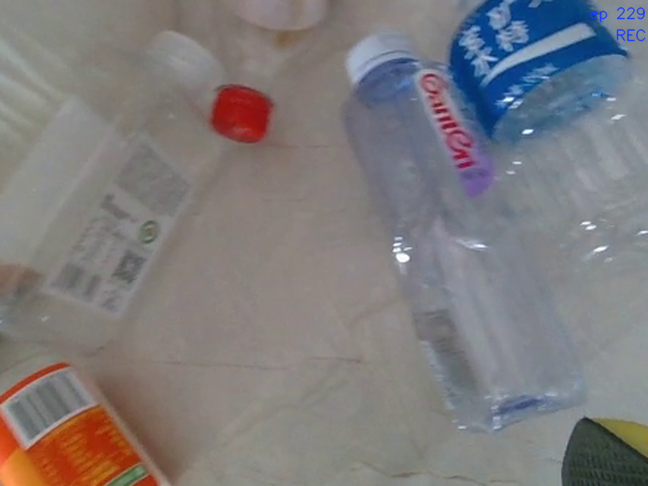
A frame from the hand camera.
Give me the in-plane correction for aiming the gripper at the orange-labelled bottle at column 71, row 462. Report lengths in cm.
left: 8.6 cm and down: 12.2 cm

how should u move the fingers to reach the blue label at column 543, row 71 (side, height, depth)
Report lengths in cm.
right: 10.4 cm, up: 3.1 cm and forward: 16.2 cm

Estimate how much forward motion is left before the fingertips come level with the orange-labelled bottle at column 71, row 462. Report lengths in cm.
around 10.8 cm

